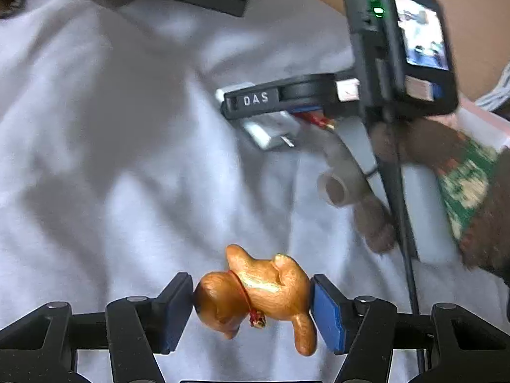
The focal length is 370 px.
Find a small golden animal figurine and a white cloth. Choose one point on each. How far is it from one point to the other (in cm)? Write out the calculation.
Small golden animal figurine: at (255, 299), depth ~ 13.0 cm
White cloth: at (51, 164), depth ~ 20.6 cm
Difference in the image plane ~ 13.7 cm
Depth difference = 20.6 - 13.0 = 7.6 cm
Distance = sqrt(difference in the image plane**2 + depth difference**2) = sqrt(13.7**2 + 7.6**2) = 15.7 cm
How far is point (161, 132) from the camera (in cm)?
28.8
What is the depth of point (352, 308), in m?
0.10
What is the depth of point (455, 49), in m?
0.51
